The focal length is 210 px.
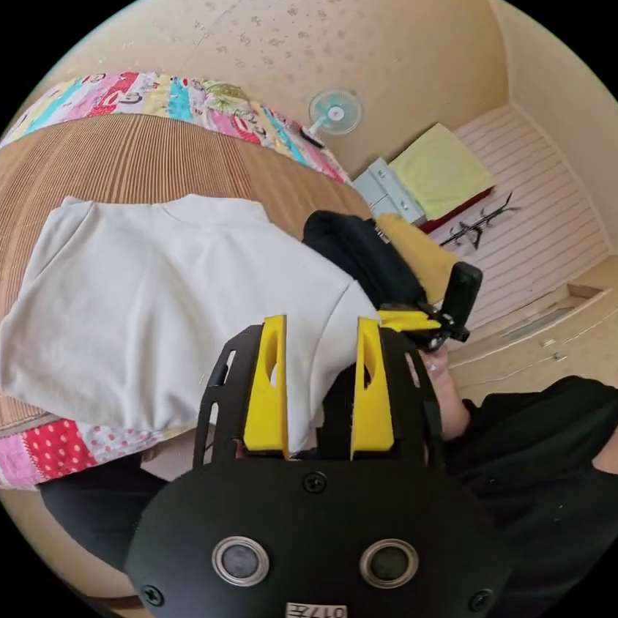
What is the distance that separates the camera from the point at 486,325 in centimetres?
274.3

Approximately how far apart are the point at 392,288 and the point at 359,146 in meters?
2.924

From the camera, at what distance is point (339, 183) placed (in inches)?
63.06

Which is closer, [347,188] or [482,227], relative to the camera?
[347,188]

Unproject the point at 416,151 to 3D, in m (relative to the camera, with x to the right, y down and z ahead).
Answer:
(1.672, -2.593, 2.533)

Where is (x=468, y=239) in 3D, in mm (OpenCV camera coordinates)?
(2486, -1140, 2568)

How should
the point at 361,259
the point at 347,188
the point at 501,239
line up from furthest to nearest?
1. the point at 501,239
2. the point at 347,188
3. the point at 361,259

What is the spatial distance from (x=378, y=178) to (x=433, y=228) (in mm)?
1199

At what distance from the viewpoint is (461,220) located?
8.621 ft

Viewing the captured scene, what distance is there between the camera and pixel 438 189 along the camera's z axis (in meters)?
2.476

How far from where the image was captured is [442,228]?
280.8 centimetres

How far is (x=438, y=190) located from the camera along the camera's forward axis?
2479 mm

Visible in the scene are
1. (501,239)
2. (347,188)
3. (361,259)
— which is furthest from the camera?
(501,239)

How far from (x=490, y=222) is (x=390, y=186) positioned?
1729 millimetres

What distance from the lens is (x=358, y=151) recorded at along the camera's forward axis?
8.291 feet

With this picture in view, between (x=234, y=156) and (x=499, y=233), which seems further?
(x=499, y=233)

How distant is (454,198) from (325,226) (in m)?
3.000

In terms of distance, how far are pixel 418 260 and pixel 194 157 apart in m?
1.055

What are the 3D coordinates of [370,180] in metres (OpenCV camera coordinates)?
(0.949, -2.095, 2.916)

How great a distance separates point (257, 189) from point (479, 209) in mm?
3497

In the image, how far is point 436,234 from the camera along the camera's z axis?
9.405ft

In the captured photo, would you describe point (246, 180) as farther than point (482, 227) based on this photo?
No

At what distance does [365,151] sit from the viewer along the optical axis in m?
2.575
